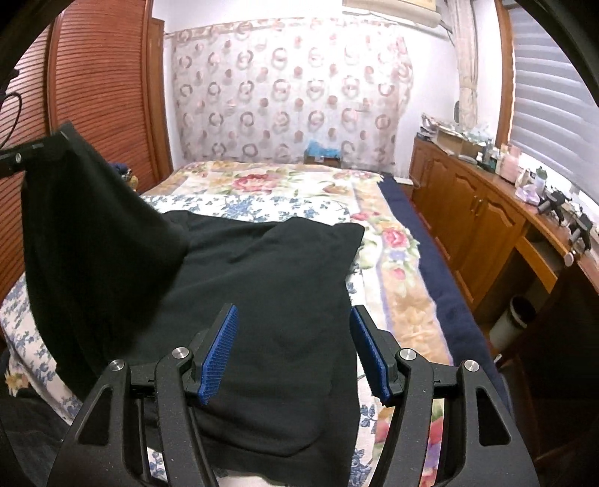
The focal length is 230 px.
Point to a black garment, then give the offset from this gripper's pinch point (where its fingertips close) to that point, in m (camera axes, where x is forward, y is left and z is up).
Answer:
(270, 270), offset (0.125, 0.027, 0.013)

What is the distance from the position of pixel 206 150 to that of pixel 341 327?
7.748 feet

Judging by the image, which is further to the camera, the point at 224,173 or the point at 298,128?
the point at 298,128

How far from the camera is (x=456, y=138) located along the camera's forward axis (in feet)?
3.825

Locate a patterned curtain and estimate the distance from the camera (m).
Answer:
[292,93], 1.729 m

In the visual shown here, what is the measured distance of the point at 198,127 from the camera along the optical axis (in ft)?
6.378

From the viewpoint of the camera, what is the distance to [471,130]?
1.279 meters

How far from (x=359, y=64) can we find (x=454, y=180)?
4.155 feet

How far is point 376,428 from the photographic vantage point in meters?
0.139

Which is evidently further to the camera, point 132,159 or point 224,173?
point 224,173

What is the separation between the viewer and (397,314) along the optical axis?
1.781ft

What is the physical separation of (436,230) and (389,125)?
1.028 m

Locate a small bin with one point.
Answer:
[513, 318]

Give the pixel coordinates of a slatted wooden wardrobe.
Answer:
(93,75)

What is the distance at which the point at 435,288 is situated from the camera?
24.16 inches

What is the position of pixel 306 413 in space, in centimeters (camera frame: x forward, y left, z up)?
(13.9, -0.9, -12.1)

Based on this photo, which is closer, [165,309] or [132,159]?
[165,309]

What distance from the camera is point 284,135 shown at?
6.447 ft

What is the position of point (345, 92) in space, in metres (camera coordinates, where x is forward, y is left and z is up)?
(1.662, -0.463, 1.375)

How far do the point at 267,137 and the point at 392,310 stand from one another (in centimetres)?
193.9

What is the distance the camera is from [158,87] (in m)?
1.548

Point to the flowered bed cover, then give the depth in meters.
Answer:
(299, 187), 1.216 meters
